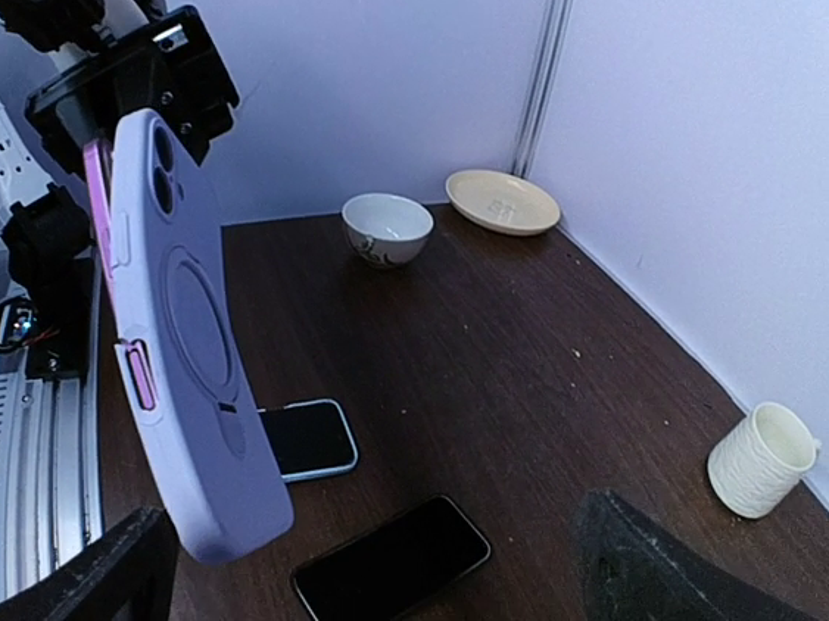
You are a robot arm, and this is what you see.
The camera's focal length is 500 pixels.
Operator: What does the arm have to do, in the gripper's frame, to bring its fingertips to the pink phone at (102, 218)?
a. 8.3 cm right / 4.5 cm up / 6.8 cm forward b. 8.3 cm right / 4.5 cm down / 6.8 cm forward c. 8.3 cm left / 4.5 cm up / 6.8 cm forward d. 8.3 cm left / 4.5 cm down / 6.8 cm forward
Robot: c
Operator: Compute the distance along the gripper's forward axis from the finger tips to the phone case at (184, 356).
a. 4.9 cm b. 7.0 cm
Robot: a
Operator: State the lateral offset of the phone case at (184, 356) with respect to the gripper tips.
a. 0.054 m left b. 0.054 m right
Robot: a
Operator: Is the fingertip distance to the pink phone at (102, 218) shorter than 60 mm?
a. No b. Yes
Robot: a
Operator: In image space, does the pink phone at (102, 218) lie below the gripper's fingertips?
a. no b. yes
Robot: a
